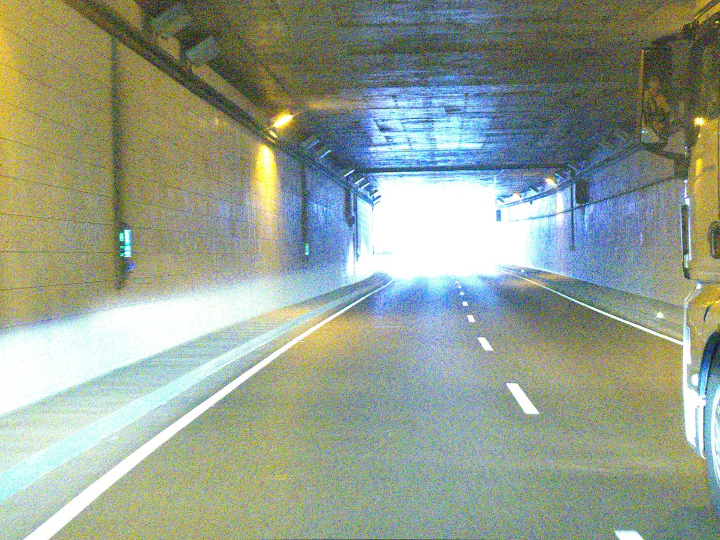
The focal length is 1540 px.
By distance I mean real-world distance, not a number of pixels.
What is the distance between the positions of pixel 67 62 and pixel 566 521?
755 cm

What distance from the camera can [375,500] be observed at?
9.24 meters

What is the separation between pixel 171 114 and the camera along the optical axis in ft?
65.2

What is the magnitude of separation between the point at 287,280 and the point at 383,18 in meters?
14.2

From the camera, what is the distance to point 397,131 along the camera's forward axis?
137ft

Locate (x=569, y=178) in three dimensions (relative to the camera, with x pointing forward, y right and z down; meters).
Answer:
(68.01, 9.26, -3.99)

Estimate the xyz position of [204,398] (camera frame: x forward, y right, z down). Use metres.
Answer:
(15.57, -1.57, 1.28)

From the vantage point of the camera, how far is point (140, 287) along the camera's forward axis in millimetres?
17545

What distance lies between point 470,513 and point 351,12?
41.0 feet

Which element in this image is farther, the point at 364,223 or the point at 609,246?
the point at 364,223

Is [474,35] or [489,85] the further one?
[489,85]

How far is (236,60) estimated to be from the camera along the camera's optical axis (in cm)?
2318

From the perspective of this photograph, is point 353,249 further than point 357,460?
Yes

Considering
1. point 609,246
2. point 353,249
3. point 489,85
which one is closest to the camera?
point 489,85

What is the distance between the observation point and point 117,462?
427 inches

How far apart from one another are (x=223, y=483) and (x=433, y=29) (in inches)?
523

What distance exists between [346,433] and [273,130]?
64.5ft

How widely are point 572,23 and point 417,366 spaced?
5.69 metres

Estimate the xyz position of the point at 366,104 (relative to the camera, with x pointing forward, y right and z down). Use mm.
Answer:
(33447, 141, -3565)

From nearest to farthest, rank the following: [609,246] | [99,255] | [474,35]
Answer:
[99,255], [474,35], [609,246]

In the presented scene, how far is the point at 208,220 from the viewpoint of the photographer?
2291 cm

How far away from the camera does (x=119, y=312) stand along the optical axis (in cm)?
1637

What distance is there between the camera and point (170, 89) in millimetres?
19996
